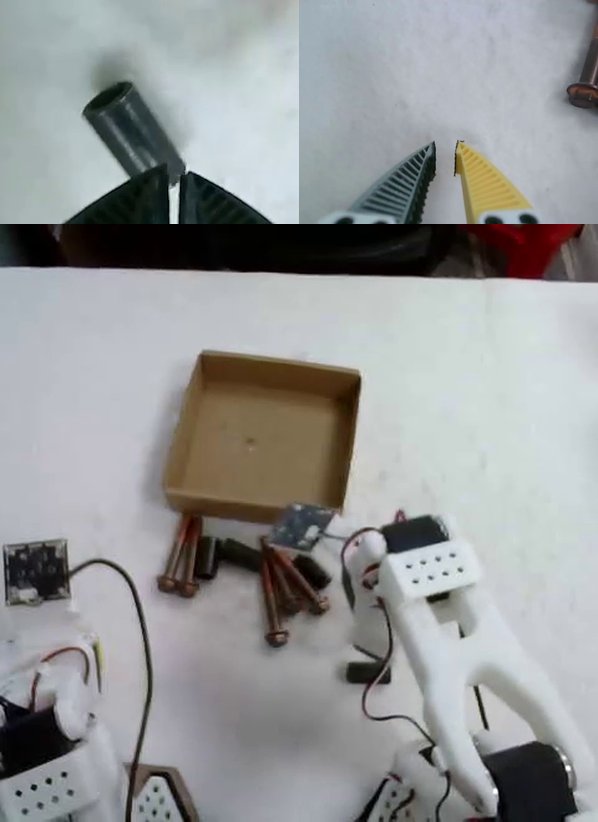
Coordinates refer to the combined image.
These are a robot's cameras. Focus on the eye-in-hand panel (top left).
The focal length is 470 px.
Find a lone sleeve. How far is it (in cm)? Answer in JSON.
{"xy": [130, 129], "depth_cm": 14.4}
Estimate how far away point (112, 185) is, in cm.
17.7
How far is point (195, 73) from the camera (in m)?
0.15
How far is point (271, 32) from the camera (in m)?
0.14
